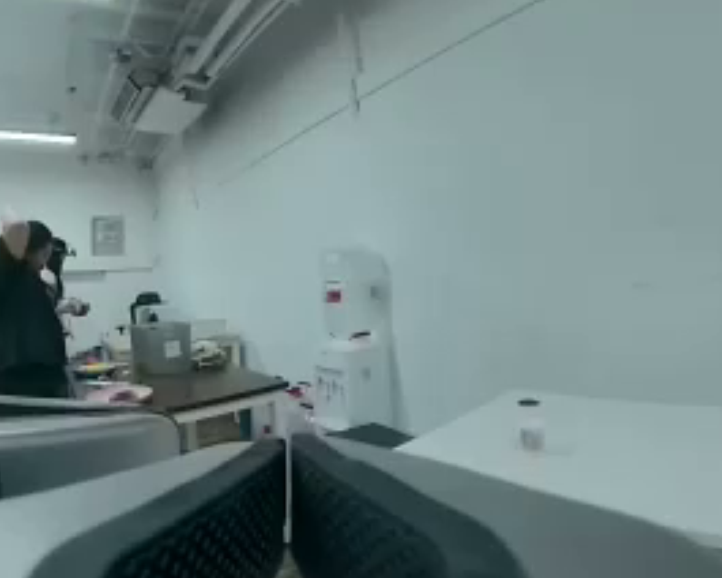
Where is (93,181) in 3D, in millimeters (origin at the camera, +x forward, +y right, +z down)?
(4615, -3514, -1376)

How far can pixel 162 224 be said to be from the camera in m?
4.96

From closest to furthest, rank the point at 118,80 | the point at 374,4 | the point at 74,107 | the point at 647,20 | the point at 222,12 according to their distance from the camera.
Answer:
1. the point at 647,20
2. the point at 374,4
3. the point at 222,12
4. the point at 118,80
5. the point at 74,107

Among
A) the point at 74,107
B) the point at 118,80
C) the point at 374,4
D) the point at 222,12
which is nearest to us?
the point at 374,4

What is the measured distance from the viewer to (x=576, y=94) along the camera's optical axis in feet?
4.21

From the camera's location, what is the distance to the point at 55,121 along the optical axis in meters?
3.76

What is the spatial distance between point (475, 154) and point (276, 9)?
1429 mm

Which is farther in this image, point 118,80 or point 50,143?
point 50,143

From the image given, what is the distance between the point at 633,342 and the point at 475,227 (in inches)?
28.51

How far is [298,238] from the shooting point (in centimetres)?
263.9

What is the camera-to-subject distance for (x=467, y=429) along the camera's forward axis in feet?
3.55

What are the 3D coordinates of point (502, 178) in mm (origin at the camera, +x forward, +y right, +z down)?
(1551, 556, -415)

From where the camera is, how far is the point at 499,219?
1.58 meters

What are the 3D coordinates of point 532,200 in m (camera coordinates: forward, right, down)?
(1.472, 0.636, -0.312)

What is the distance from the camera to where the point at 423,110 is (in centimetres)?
178.7

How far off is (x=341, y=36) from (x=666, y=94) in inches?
66.88

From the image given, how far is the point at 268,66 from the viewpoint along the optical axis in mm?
2753

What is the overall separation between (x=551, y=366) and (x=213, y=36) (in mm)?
2510

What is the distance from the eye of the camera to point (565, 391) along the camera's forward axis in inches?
57.14

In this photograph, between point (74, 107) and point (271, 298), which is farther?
point (74, 107)

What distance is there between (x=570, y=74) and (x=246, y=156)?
8.158 ft

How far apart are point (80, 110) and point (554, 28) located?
4.76 meters

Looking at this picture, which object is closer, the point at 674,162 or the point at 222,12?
the point at 674,162
